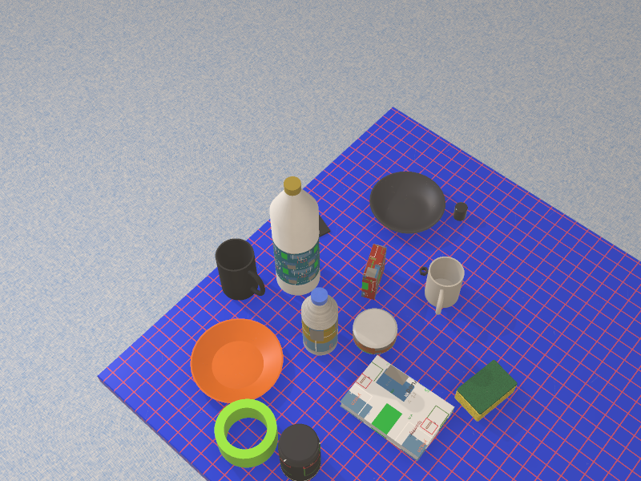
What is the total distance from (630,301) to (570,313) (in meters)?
0.125

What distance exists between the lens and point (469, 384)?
1.518 metres

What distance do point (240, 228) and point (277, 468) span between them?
1.345m

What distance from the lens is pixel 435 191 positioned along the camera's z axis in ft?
5.825

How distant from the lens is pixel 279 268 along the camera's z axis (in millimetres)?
1611

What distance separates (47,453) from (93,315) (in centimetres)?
43.6

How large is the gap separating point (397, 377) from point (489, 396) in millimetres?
170

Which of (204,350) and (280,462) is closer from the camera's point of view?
(280,462)

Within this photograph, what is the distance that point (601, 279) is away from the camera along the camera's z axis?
5.519ft

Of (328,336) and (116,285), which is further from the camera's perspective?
(116,285)

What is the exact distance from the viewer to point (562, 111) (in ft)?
9.835

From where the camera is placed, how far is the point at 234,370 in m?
1.577

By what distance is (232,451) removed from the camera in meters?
1.446

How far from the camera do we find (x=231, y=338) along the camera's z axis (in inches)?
63.42

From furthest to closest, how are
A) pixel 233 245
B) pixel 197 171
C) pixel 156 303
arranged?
pixel 197 171, pixel 156 303, pixel 233 245

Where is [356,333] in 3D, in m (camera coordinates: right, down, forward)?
(0.069, 0.175, 1.583)

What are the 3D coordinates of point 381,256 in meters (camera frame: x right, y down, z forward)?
(0.118, 0.030, 1.620)
